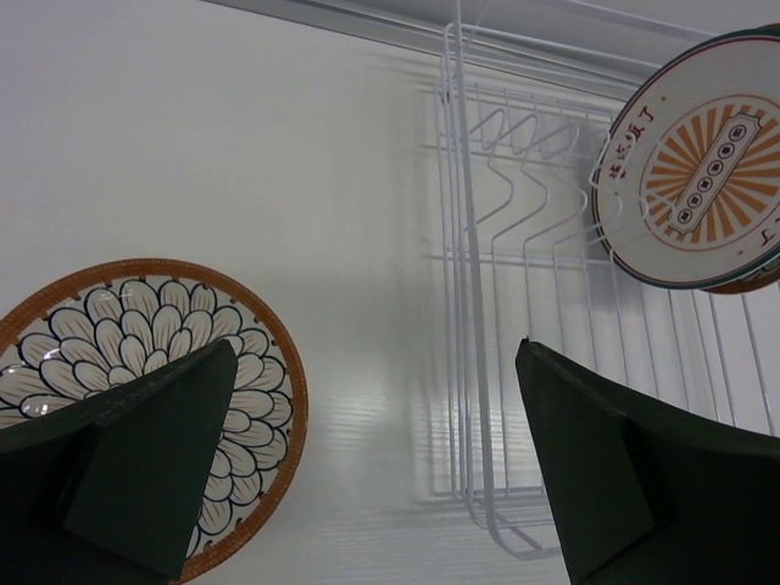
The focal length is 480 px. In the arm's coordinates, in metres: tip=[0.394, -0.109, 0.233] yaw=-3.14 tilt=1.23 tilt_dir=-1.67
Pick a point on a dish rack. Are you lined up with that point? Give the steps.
Dish rack: pixel (529, 271)
Spot straight below the gripper: (306, 413)
Gap right in the image ≈ 0.197 m
Gap up in the image ≈ 0.135 m
Image right, in the arm's axes = (cos(yaw), sin(yaw)) = (cos(-3.14), sin(-3.14)) = (-1.000, -0.002)
Image up, in the arm's axes = (-sin(yaw), cos(yaw)) = (0.002, -1.000)
Move = gap right * image right + gap up * image up = 0.197 * (-1.000, -0.002) + 0.135 * (0.002, -1.000) = (-0.197, -0.135) m
New position = tip + move = (0.394, -0.109) + (-0.197, -0.135) = (0.197, -0.244) m
Distance to move = sqrt((-0.197)^2 + (-0.135)^2) = 0.239 m
Lined up (within 0.02 m)? 0.239 >= 0.02, so no
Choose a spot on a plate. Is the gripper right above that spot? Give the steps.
Plate: pixel (686, 212)
Spot straight below the gripper: (306, 413)
Gap right in the image ≈ 0.292 m
Gap up in the image ≈ 0.162 m
Image right, in the arm's axes = (cos(yaw), sin(yaw)) = (cos(-3.14), sin(-3.14)) = (-1.000, -0.002)
Image up, in the arm's axes = (-sin(yaw), cos(yaw)) = (0.002, -1.000)
Move = gap right * image right + gap up * image up = 0.292 * (-1.000, -0.002) + 0.162 * (0.002, -1.000) = (-0.292, -0.163) m
New position = tip + move = (0.394, -0.109) + (-0.292, -0.163) = (0.102, -0.272) m
Distance to move = sqrt((-0.292)^2 + (-0.163)^2) = 0.334 m
Lined up (within 0.02 m)? 0.334 >= 0.02, so no
